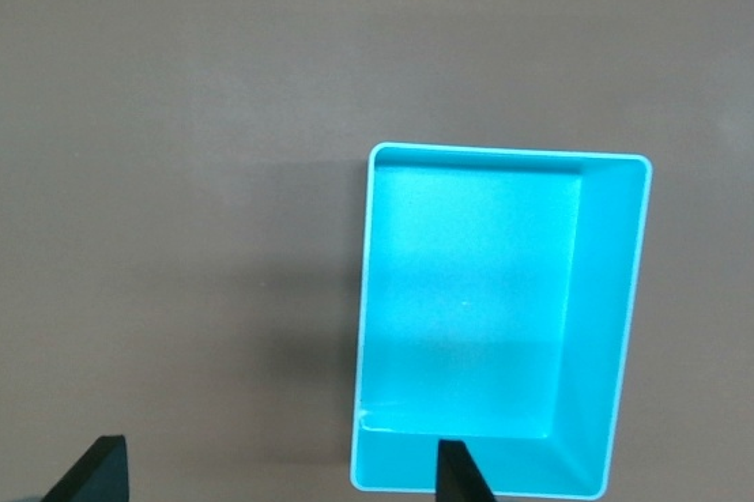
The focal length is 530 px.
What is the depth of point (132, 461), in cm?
59.2
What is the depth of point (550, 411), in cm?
57.6
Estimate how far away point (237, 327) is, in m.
0.567
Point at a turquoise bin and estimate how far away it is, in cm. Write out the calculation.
Pixel: (501, 252)
Edge pixels: (361, 314), (629, 330)
Size in pixels = √((629 − 361)² + (330 − 314)²) = 268 px
Actual size ≈ 25.3 cm
Distance = focal length × actual size / size in pixels = 530 × 25.3 / 268 = 50.0 cm
